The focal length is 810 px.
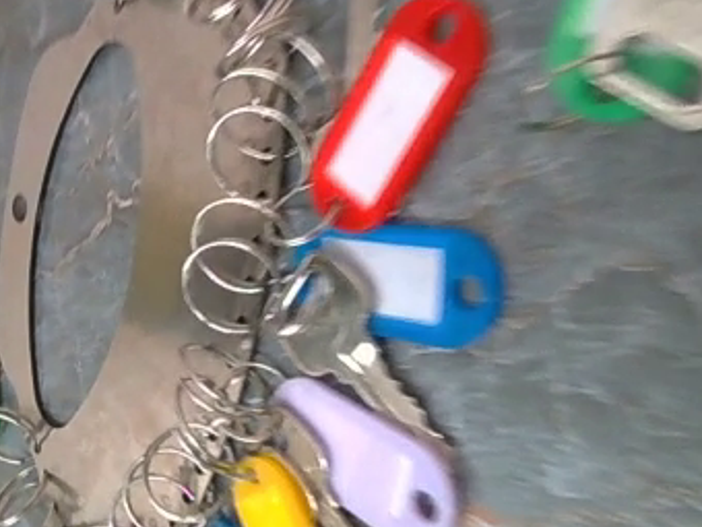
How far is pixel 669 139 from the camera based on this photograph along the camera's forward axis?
128mm

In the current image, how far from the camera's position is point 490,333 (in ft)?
0.482

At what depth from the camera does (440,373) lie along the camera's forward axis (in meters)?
0.154

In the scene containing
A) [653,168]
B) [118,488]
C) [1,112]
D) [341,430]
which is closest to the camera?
[653,168]

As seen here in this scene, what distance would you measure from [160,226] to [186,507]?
72 mm

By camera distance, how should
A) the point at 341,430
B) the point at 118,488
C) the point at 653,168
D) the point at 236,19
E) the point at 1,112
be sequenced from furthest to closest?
1. the point at 1,112
2. the point at 118,488
3. the point at 236,19
4. the point at 341,430
5. the point at 653,168

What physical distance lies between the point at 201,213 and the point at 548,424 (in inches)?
3.89

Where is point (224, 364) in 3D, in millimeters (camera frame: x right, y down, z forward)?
(-31, 24, 191)

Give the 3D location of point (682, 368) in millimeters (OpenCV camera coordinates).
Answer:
(50, 16, 126)

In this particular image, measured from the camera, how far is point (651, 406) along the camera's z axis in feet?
0.424

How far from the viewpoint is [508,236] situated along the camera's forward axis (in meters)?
0.144

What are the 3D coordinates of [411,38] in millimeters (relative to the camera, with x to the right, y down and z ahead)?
(11, -42, 154)

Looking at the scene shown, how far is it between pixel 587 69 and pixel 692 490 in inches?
2.66

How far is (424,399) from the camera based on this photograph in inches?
6.13

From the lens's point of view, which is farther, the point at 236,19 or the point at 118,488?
the point at 118,488

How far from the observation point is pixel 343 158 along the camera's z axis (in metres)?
0.163

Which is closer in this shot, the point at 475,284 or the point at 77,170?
the point at 475,284

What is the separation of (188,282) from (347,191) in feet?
0.191

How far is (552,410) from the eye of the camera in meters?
0.139

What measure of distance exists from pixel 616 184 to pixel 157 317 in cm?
12.3

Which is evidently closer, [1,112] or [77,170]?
[77,170]

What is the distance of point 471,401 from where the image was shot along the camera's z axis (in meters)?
0.149
